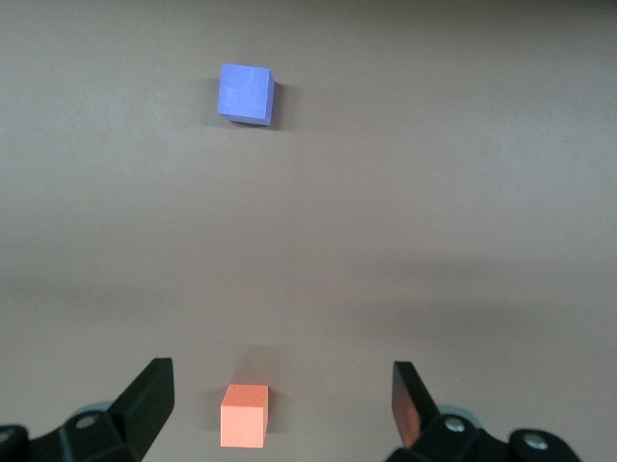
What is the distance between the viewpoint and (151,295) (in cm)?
55.6

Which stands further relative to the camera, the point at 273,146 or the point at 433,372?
the point at 433,372

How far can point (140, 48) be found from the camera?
50.6 cm

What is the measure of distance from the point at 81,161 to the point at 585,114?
2.358 ft

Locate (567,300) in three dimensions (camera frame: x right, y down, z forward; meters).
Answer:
(0.390, 0.104, 0.562)

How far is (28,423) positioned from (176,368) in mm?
256

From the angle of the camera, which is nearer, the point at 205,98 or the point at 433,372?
the point at 205,98

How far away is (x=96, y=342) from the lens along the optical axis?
1.859 ft

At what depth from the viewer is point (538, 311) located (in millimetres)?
565

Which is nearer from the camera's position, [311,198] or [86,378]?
[311,198]

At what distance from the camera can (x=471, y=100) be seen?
20.45 inches

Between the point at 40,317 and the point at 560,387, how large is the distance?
81.2cm

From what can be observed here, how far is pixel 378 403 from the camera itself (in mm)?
585

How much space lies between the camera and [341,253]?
549mm

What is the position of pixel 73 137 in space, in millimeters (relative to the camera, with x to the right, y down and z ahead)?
(-335, -135, 522)

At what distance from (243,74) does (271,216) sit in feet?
0.63

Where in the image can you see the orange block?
(245, 416)

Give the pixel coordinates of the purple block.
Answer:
(245, 94)

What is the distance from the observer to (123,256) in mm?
547
